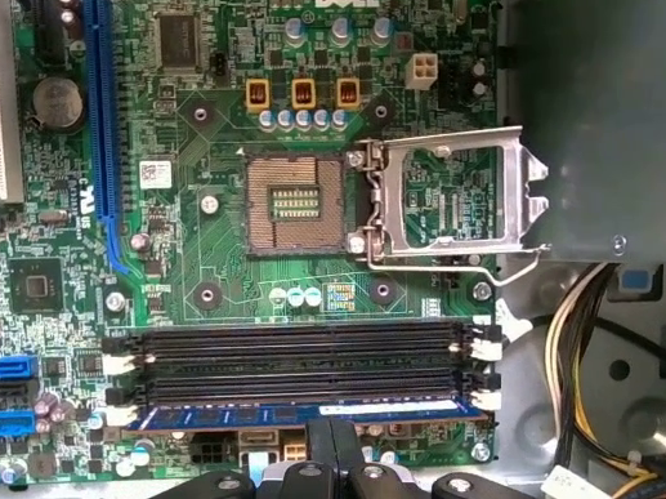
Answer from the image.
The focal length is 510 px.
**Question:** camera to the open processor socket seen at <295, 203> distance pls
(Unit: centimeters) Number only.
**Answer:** 21

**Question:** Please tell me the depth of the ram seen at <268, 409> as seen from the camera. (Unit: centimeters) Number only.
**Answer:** 21

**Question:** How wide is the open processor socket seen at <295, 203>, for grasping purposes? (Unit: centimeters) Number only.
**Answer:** 4

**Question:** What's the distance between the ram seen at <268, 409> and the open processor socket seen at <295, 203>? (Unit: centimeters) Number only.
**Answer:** 9

